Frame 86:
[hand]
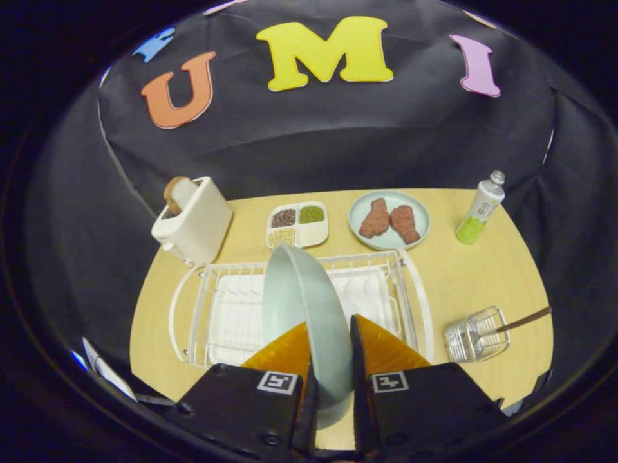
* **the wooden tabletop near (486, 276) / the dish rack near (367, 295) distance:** 11.6 inches.
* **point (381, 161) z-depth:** 24.9 inches.
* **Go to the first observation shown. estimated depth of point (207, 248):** 19.0 inches.
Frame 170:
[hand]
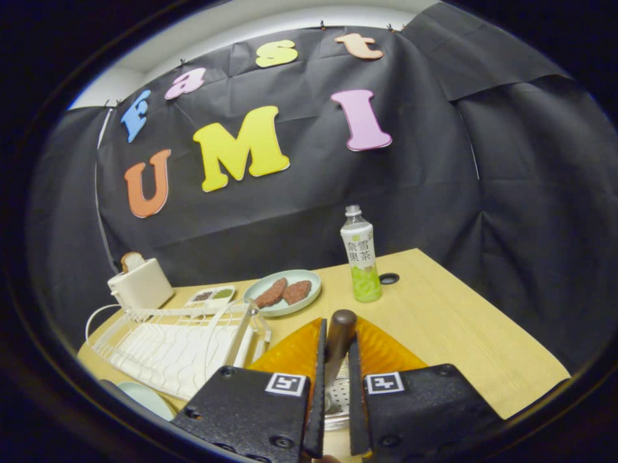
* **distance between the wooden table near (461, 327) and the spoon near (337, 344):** 10.3 inches.
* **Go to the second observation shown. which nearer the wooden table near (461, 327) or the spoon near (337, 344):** The spoon.
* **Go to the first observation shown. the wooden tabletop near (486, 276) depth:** 13.2 inches.
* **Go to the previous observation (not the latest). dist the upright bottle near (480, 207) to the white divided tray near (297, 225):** 17.6 inches.
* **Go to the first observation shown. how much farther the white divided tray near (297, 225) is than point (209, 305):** 5.3 inches.
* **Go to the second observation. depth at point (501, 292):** 20.0 inches.
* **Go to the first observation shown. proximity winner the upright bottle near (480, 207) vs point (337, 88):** The upright bottle near (480, 207).
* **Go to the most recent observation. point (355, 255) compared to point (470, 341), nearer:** Point (470, 341).
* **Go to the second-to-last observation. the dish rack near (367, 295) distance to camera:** 14.7 inches.
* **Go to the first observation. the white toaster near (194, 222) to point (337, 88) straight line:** 21.7 inches.
